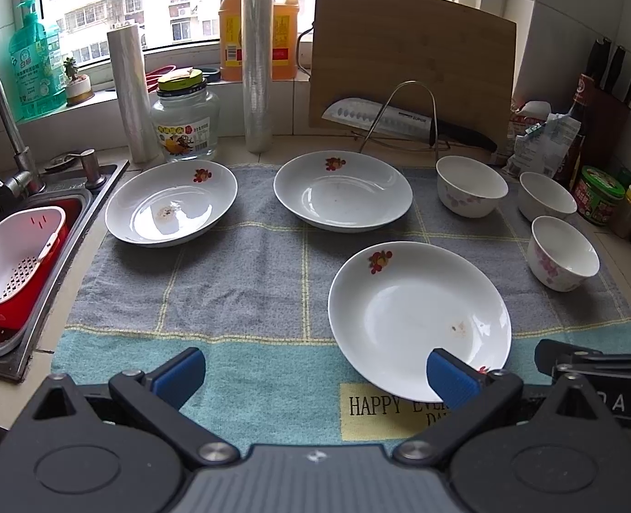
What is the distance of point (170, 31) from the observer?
1.856ft

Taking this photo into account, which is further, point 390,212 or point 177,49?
point 177,49

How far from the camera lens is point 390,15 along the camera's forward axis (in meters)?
0.43

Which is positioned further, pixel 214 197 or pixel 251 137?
pixel 251 137

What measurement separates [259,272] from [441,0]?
51.8cm

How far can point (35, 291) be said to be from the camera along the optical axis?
0.33m

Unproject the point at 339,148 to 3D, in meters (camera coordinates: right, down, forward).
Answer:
(0.043, -0.193, 0.586)

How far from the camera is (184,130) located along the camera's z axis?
475 mm

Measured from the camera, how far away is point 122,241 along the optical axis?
1.269 ft

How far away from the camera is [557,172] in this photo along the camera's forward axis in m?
0.55

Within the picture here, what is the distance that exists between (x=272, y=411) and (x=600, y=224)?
0.66m

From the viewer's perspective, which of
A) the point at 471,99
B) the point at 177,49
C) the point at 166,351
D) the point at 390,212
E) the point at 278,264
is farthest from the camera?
the point at 177,49

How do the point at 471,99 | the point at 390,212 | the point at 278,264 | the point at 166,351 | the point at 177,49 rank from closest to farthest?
the point at 166,351
the point at 278,264
the point at 390,212
the point at 471,99
the point at 177,49

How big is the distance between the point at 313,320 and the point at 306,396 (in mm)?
80

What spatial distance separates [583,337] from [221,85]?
0.67m

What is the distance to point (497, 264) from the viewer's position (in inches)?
15.70

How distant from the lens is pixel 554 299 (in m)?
0.36

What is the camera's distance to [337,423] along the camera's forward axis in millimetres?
257

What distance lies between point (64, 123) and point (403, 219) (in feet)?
2.25

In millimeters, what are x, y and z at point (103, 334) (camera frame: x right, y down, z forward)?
(-219, 78, 296)

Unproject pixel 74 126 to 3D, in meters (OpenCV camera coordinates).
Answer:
(-0.497, -0.276, 0.539)

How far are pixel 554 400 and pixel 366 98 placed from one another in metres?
0.51

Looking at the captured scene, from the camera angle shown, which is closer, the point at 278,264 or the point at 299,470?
the point at 299,470
